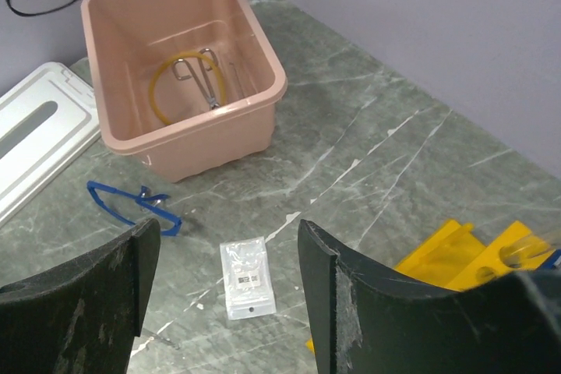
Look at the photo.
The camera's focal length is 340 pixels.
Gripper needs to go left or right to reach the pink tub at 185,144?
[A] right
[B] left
[B]
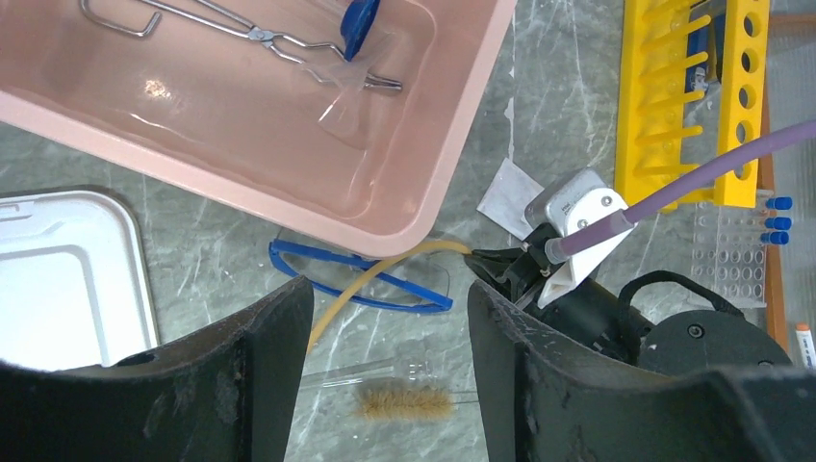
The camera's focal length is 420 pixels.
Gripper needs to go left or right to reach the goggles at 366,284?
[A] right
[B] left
[B]
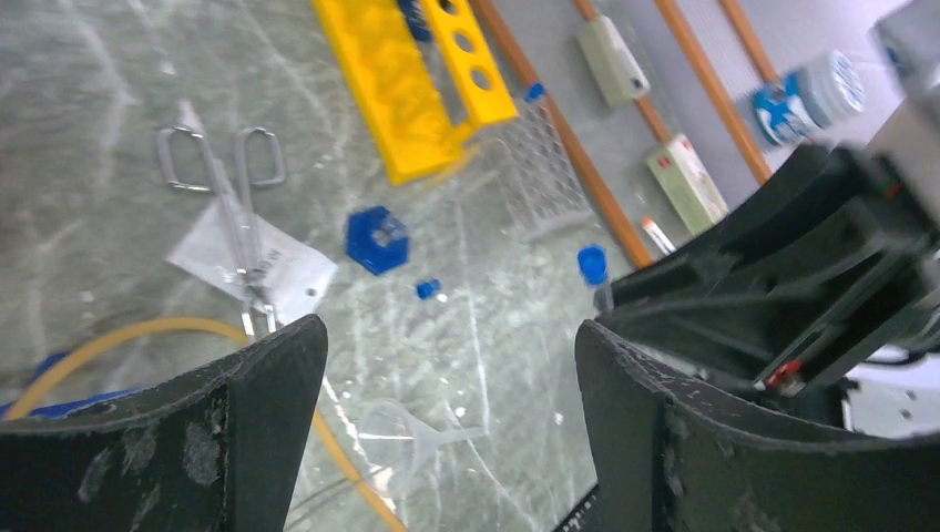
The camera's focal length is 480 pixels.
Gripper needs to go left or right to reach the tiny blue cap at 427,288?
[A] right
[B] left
[B]
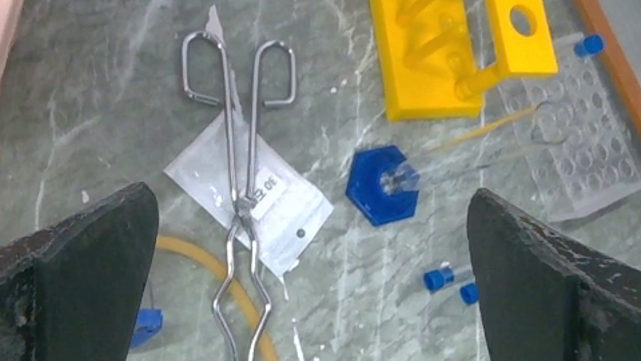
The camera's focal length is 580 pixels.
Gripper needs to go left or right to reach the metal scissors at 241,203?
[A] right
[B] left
[B]
